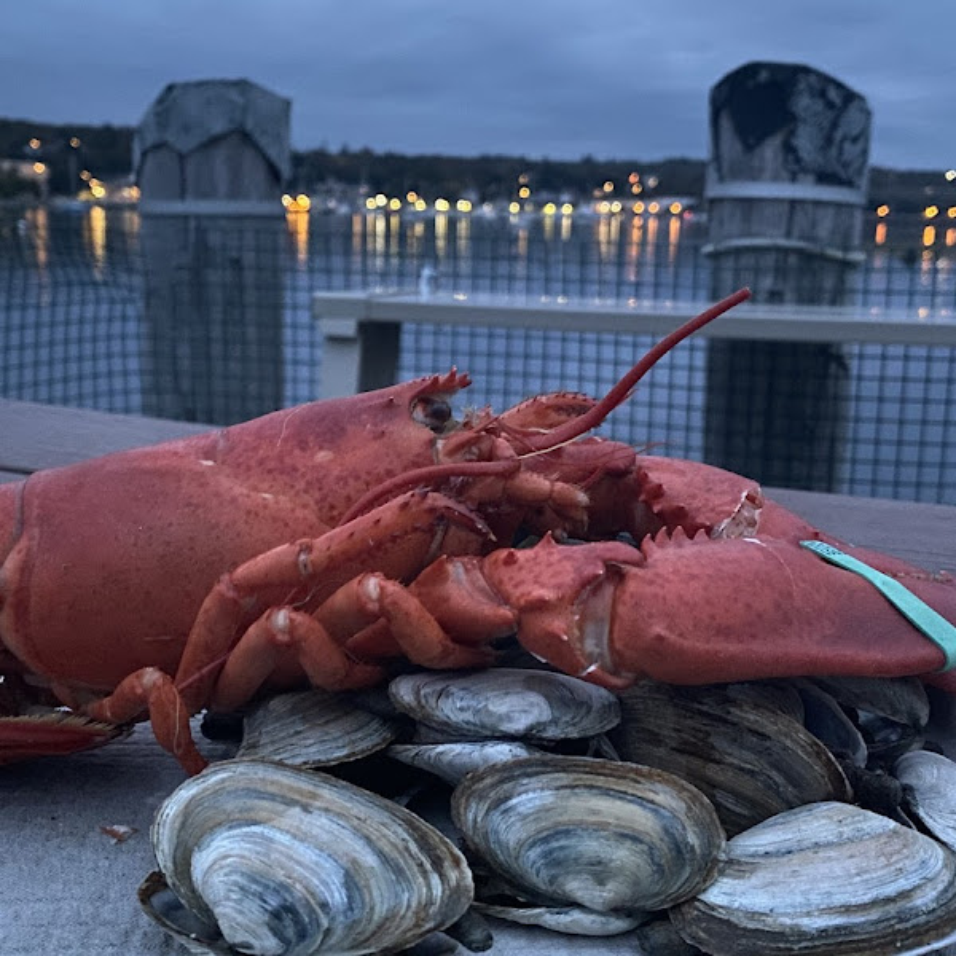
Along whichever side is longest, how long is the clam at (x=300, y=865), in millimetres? Approximately 75mm
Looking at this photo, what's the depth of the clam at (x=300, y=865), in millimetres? Approximately 385mm
